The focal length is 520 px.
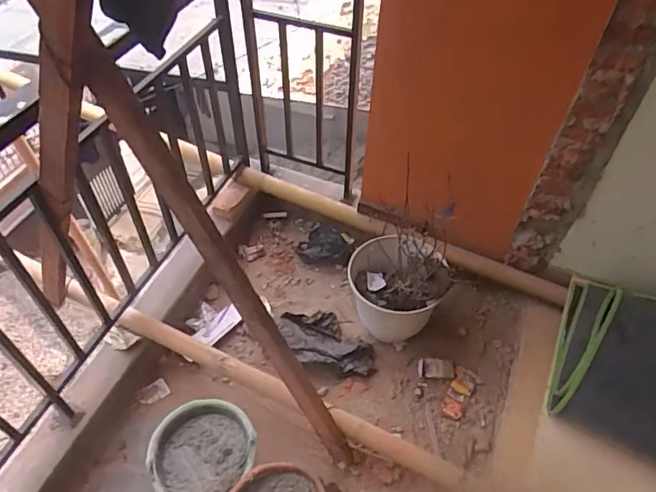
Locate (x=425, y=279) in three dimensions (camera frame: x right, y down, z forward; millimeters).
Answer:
(263, 90, 1392)

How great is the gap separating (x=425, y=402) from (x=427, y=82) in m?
0.89

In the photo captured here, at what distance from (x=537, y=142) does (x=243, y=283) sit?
0.77 meters

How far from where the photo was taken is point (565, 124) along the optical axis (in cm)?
119.8

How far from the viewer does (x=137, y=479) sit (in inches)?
54.15

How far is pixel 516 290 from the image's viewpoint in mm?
1610

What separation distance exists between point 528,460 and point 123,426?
1099 millimetres

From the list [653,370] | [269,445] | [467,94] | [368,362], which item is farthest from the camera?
[368,362]

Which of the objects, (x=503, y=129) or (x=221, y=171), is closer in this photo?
(x=503, y=129)

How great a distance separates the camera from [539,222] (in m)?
1.46

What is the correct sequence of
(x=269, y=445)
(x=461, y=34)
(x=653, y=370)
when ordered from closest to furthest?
(x=461, y=34), (x=653, y=370), (x=269, y=445)

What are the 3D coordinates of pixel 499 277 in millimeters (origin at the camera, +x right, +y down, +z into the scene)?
(534, 100, 1616)

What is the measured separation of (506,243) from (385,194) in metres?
0.39

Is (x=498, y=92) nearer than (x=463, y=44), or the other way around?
(x=463, y=44)

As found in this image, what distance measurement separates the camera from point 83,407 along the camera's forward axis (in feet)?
4.49

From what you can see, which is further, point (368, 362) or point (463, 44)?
point (368, 362)

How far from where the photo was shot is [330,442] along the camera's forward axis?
1.40m

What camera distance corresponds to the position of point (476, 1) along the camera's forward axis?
89.9 cm

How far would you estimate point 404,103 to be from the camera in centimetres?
126.5

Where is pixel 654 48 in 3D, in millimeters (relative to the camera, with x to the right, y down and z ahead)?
(641, -388, 1022)

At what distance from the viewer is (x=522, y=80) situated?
3.594 feet

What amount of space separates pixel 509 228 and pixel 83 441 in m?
1.35

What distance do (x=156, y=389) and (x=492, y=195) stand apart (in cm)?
109.8
